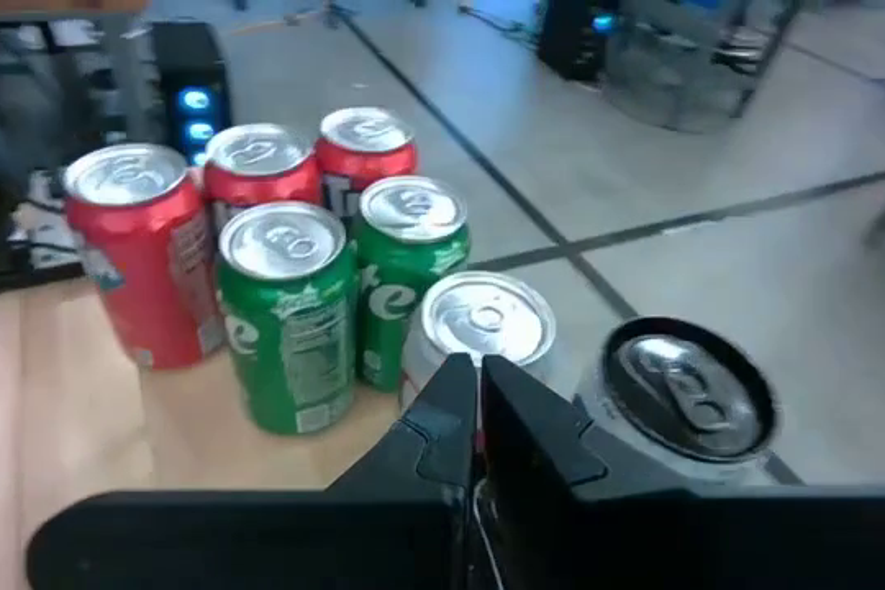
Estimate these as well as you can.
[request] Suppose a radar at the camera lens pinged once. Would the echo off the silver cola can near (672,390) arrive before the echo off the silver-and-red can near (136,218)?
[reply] yes
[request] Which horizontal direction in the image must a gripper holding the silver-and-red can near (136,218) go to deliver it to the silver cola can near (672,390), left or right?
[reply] right
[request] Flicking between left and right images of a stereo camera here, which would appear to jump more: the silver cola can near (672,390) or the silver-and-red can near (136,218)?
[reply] the silver cola can
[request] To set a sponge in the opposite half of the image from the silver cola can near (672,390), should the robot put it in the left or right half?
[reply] left
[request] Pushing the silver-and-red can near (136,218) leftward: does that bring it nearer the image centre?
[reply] no
